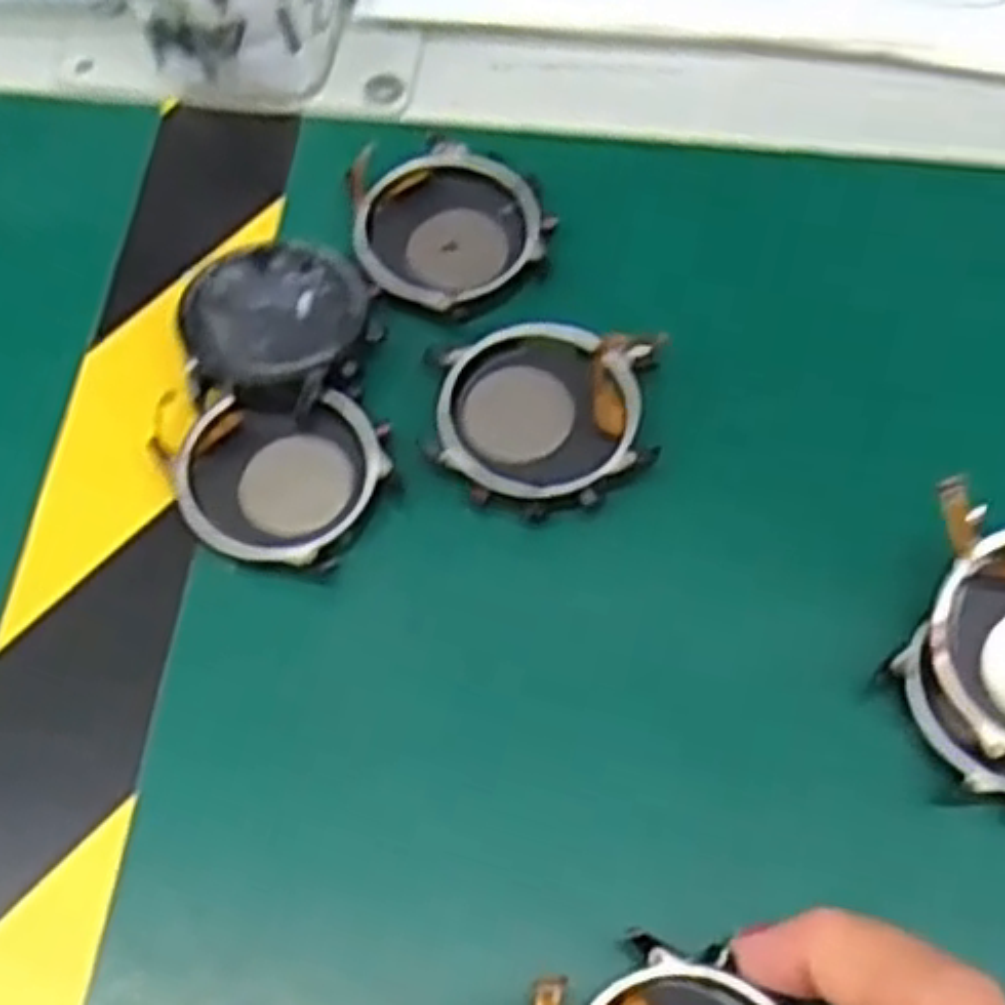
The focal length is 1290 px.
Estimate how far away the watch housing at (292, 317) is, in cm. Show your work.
Endpoints: (178, 330), (381, 330)
Real span ≈ 4.8 cm
Apparent span = 381 − 178 = 203 px
Depth = focal length × real span / apparent span = 1290 × 4.8 / 203 = 30.5 cm
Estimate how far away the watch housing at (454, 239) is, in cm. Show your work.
Endpoints: (351, 225), (558, 225)
Real span ≈ 5.1 cm
Apparent span = 558 − 351 = 207 px
Depth = focal length × real span / apparent span = 1290 × 5.1 / 207 = 31.8 cm
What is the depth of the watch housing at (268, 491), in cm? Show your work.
Endpoints: (170, 472), (395, 472)
Real span ≈ 5.1 cm
Apparent span = 395 − 170 = 225 px
Depth = focal length × real span / apparent span = 1290 × 5.1 / 225 = 29.2 cm
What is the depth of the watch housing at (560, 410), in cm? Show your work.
Endpoints: (427, 450), (657, 450)
Real span ≈ 5.3 cm
Apparent span = 657 − 427 = 230 px
Depth = focal length × real span / apparent span = 1290 × 5.3 / 230 = 29.7 cm
